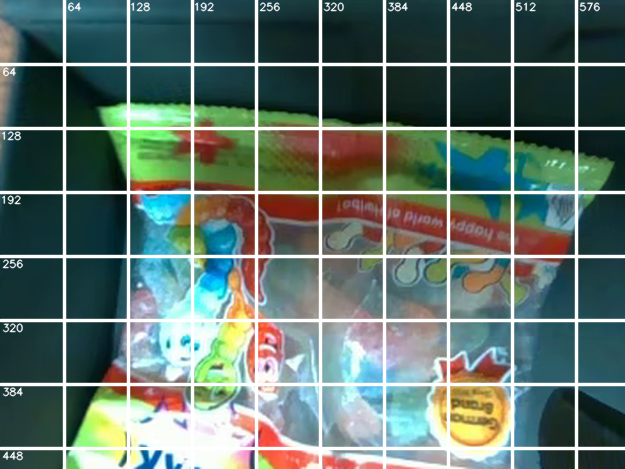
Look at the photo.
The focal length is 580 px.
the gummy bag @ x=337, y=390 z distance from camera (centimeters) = 16
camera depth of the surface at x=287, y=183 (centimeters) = 17
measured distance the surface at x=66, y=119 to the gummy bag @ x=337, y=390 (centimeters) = 11
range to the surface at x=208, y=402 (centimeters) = 17
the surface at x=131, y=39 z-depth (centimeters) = 14
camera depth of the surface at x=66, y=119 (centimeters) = 15
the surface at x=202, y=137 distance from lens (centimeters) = 16
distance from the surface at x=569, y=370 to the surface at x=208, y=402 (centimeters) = 11
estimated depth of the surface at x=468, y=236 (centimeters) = 17
